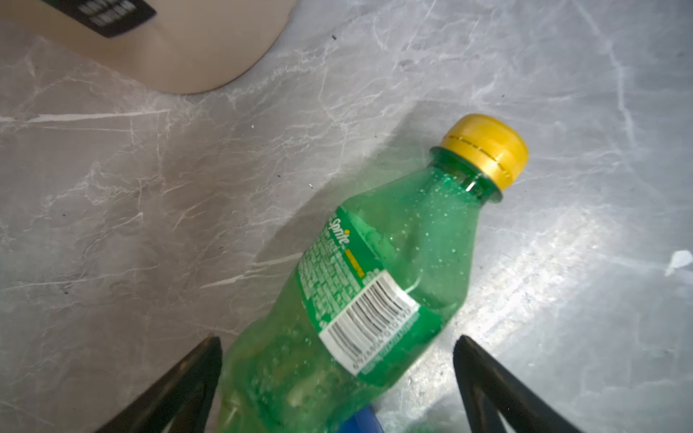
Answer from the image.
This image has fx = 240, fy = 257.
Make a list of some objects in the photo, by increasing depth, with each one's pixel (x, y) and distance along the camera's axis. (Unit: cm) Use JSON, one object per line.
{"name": "green Sprite bottle", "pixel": [388, 270], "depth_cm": 7.7}
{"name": "beige cardboard container", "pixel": [175, 46], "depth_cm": 11.5}

